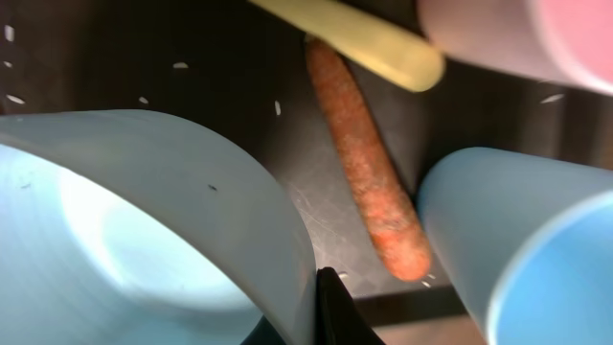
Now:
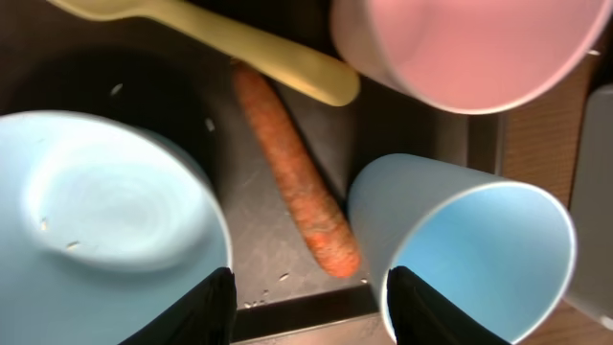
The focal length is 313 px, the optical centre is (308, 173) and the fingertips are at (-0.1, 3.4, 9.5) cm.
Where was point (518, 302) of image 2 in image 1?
out of view
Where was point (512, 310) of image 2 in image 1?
out of view
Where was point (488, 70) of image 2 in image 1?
out of view
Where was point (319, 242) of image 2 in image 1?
[389, 241]
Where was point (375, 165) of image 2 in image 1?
[454, 159]
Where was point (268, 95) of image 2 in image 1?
[345, 77]
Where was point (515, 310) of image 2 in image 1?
out of view
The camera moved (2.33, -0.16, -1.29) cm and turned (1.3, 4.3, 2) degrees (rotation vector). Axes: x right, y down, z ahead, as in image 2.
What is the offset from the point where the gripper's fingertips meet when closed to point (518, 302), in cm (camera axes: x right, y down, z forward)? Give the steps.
In image 1: out of view, so can't triangulate
Depth by eye: about 12.9 cm
Right of the camera: about 8.8 cm
Down from the camera: about 5.4 cm
From the fingertips = (right, down, depth) - fingertips = (8.8, 5.4, 12.9) - (-0.1, 3.4, 9.5) = (8.9, 2.0, 3.4) cm
If I closed now, would that point be between the fingertips? no
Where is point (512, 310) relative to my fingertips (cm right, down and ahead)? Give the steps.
In image 1: out of view, so can't triangulate
Depth by eye: about 12.9 cm
Right of the camera: about 8.6 cm
Down from the camera: about 5.7 cm
From the fingertips = (right, down, depth) - fingertips = (8.6, 5.7, 12.9) - (-0.1, 3.4, 9.5) = (8.7, 2.3, 3.4) cm
If I closed now, would that point be between the fingertips? no
